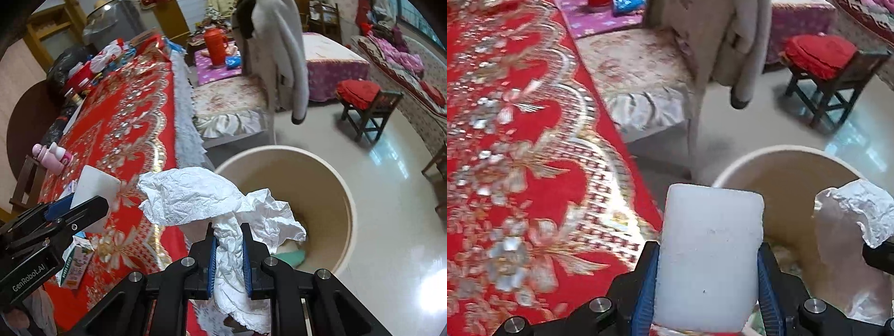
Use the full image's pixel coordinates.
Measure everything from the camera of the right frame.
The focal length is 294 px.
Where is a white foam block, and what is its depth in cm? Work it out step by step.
Pixel: (711, 261)
Endpoints: (702, 332), (717, 188)
Size in the image = sqrt((717 - 702)**2 + (332 - 188)**2) = 145 px
Actual size ~ 5.6 cm
Distance from the camera = focal length * actual size / size in the image = 294 * 5.6 / 145 = 11.4 cm
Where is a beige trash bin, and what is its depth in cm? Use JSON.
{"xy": [787, 156], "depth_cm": 37.6}
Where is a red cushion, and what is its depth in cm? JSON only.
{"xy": [825, 61], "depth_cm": 115.4}
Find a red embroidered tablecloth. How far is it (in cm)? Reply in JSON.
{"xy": [497, 137], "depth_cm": 26.9}
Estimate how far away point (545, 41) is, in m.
0.38
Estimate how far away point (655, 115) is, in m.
0.75
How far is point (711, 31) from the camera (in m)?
0.66
